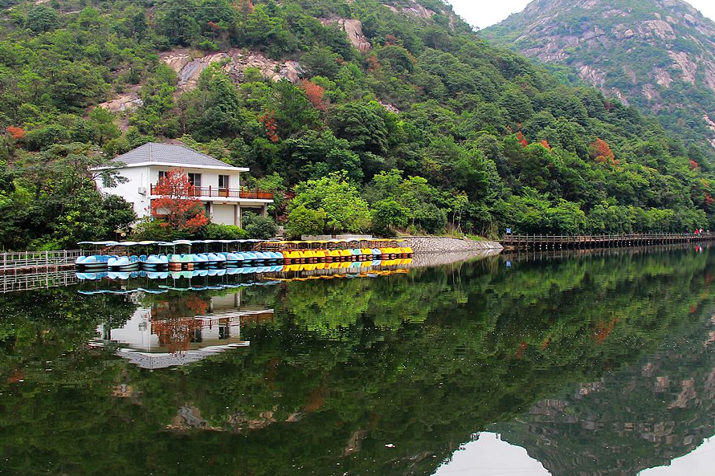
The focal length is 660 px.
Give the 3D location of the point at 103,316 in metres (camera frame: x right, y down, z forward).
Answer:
(-7.62, 2.37, 20.65)

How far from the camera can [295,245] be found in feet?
147

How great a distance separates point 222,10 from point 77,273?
52413 millimetres

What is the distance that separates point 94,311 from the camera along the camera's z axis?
21.6 metres

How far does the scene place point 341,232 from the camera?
49068 mm

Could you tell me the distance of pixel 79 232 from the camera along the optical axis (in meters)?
37.2

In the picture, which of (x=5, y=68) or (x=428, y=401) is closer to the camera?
(x=428, y=401)

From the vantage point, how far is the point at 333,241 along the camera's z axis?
46.7 meters

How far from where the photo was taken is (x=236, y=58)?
7530 cm

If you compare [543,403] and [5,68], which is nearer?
[543,403]

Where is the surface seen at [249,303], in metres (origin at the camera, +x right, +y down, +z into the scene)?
(-3.80, 2.30, 23.88)

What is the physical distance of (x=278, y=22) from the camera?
79756 millimetres

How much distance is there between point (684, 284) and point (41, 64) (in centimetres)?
5794

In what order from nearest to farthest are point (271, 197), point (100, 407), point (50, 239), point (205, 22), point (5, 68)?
point (100, 407) < point (50, 239) < point (271, 197) < point (5, 68) < point (205, 22)

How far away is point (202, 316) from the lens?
67.6 ft

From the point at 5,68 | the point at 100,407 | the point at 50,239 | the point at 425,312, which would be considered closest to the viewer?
the point at 100,407

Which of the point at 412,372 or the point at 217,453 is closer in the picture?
the point at 217,453

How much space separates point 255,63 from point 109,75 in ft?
52.2

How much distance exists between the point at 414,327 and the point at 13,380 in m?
10.1

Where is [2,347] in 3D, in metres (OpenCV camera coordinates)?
(-8.40, 2.60, 16.49)

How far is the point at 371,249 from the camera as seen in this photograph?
47369 mm

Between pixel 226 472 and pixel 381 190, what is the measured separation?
1816 inches

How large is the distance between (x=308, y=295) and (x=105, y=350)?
36.2 feet
